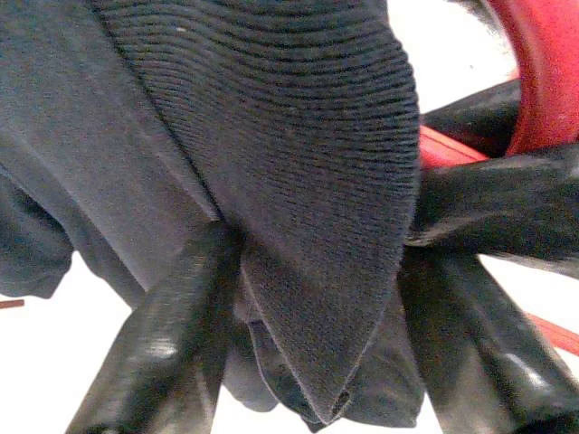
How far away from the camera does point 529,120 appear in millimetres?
63

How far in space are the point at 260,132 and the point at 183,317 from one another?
34 millimetres

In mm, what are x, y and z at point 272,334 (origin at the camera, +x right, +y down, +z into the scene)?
(-7, 39, 123)

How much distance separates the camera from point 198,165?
85mm

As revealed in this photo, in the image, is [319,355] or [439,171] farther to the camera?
[319,355]

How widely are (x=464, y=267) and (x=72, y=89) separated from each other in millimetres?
92

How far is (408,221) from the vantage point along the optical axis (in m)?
0.061

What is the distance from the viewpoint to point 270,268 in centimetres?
10.0

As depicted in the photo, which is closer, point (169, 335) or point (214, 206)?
point (169, 335)

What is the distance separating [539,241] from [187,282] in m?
0.061

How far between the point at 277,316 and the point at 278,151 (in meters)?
0.063

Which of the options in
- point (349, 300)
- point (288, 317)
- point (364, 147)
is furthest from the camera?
point (288, 317)

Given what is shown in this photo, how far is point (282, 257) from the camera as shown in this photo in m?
0.090

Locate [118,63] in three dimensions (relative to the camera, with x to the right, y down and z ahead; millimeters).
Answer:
(-34, -30, 71)

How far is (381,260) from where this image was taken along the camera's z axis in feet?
0.222

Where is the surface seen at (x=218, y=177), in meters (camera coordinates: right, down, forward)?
(-0.017, -0.009, 0.084)

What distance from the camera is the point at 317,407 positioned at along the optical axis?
0.126 m

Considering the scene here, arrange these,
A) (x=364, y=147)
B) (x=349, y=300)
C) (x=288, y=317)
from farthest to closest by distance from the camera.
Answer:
(x=288, y=317)
(x=349, y=300)
(x=364, y=147)

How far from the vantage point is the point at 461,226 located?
6.5 centimetres

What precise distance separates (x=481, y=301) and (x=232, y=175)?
54 millimetres

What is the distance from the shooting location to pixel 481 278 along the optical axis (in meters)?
0.066

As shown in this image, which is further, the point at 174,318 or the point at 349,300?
the point at 349,300
